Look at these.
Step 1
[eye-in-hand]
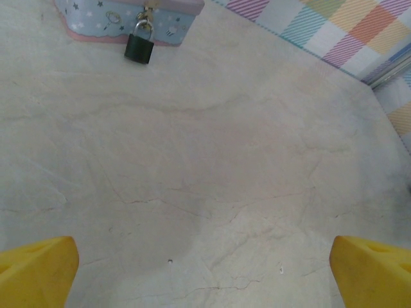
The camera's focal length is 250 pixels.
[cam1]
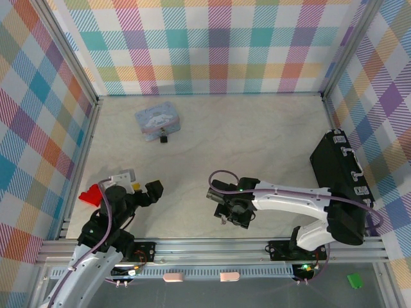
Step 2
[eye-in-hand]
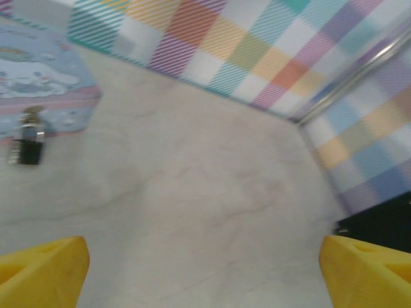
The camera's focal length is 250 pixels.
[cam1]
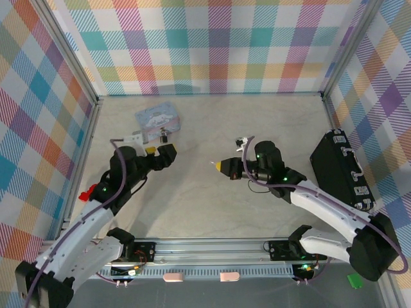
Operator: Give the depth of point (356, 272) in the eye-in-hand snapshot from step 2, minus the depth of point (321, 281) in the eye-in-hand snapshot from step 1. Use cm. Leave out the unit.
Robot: -23.4
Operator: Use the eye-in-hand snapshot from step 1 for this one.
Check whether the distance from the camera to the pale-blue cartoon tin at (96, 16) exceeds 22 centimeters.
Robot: Yep.
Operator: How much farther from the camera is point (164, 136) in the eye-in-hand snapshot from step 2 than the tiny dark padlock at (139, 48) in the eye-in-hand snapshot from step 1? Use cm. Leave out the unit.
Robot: 15.5
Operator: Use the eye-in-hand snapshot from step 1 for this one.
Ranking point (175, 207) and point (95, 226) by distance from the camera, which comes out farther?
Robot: point (175, 207)
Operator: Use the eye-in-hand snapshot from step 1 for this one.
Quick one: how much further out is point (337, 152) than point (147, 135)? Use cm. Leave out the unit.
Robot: 20.4
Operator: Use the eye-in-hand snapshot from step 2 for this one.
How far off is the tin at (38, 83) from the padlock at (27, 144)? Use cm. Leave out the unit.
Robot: 7.3
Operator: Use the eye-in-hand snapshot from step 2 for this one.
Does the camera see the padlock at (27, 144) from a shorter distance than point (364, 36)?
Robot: Yep.
